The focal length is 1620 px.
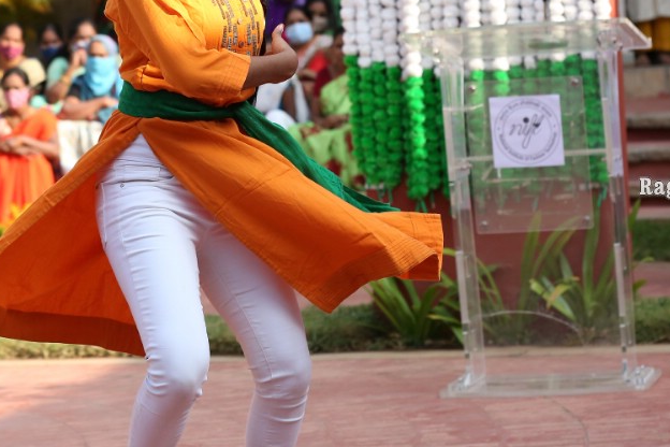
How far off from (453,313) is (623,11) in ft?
19.8

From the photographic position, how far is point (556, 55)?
6540mm

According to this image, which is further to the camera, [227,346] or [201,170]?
[227,346]

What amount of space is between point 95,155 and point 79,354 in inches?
147

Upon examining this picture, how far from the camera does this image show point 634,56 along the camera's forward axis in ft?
42.1

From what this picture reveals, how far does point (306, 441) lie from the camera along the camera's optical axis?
565cm

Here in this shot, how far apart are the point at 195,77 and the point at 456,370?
331 cm

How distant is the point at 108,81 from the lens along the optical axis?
12693 millimetres

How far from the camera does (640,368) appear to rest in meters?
6.55

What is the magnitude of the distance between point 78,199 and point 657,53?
30.9 ft

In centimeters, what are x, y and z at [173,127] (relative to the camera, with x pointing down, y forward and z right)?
(-24, 396, -40)

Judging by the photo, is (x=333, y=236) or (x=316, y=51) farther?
(x=316, y=51)

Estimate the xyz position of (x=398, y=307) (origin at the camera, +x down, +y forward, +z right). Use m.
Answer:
(0.38, 7.40, 0.29)

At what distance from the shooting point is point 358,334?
7499 mm

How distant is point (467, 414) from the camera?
19.7 feet

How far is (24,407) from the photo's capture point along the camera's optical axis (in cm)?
642

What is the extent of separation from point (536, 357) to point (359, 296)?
225cm

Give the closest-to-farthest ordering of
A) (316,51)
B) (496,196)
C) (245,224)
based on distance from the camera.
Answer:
(245,224), (496,196), (316,51)

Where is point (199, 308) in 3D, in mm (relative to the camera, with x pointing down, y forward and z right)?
(202, 3836, -321)

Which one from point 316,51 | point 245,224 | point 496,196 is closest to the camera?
point 245,224

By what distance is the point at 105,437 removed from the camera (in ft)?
19.2

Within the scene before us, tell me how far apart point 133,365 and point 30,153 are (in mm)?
4647

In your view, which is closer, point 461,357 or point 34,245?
point 34,245
